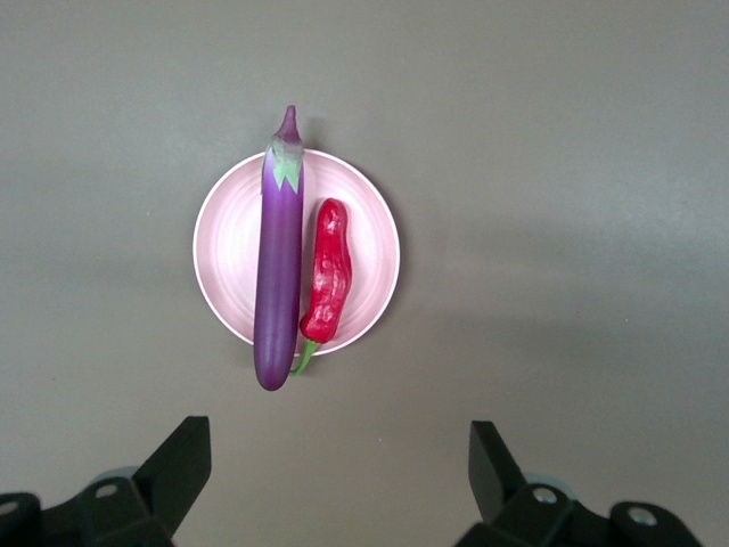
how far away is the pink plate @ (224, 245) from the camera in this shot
Around 17.2 in
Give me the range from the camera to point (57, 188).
Around 17.7 in
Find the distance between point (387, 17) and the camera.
Around 15.7 in
